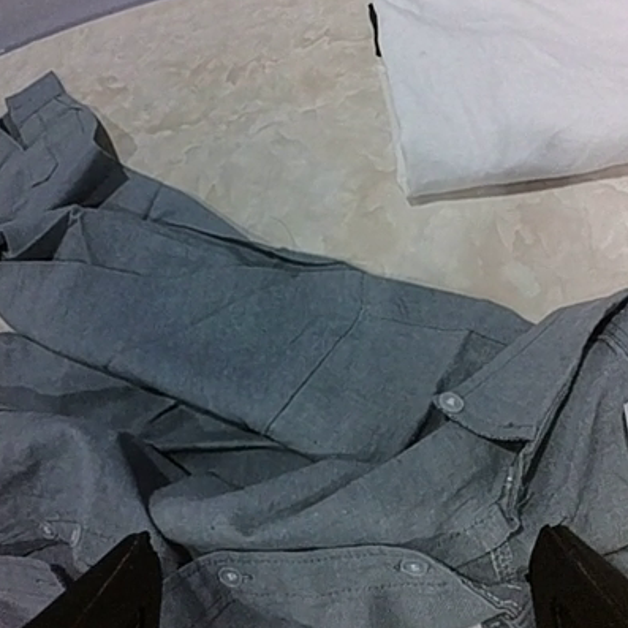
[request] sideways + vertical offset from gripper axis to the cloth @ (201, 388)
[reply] 7.0 centimeters to the left; 6.9 centimeters down
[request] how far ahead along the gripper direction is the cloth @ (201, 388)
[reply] 15.5 centimeters
